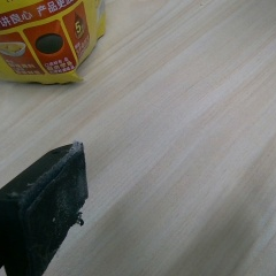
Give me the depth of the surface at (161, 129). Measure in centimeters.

The depth is 14.1 centimeters.

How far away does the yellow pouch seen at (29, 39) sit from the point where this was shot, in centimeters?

Estimated at 12.2 centimeters.

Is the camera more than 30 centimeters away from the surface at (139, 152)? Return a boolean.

False

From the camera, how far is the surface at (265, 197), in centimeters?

Estimated at 11.8 centimeters.

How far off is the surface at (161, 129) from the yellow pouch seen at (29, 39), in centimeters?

About 7.7 centimeters apart.

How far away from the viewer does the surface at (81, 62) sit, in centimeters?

Roughly 15.5 centimeters.

